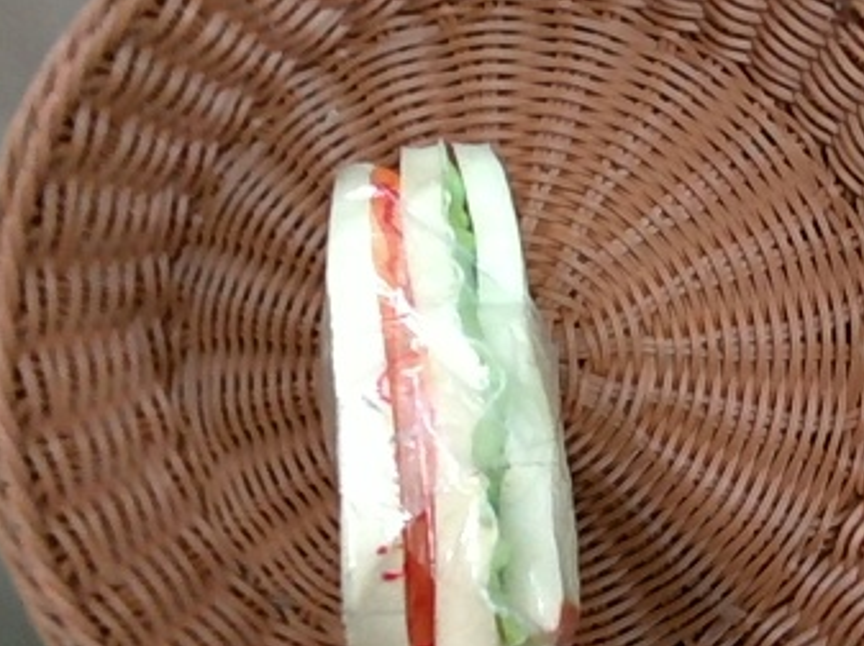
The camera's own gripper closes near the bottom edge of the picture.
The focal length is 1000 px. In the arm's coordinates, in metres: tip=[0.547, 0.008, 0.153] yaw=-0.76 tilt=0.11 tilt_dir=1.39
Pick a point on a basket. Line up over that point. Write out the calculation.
Basket: at (829, 144)
Spot straight below the gripper: (531, 552)
Gap right in the image: about 0.079 m
Gap up in the image: about 0.091 m
Image right, in the arm's axes = (cos(yaw), sin(yaw)) = (cos(-0.76), sin(-0.76)) = (0.725, -0.689)
Image up, in the arm's axes = (-sin(yaw), cos(yaw)) = (0.689, 0.725)
Move = gap right * image right + gap up * image up = 0.079 * (0.725, -0.689) + 0.091 * (0.689, 0.725) = (0.120, 0.012) m
New position = tip + move = (0.547, 0.008) + (0.120, 0.012) = (0.667, 0.020) m
Distance to move = sqrt(0.120^2 + 0.012^2) = 0.121 m
Already lined up (within 0.02 m)? 0.121 >= 0.02, so no
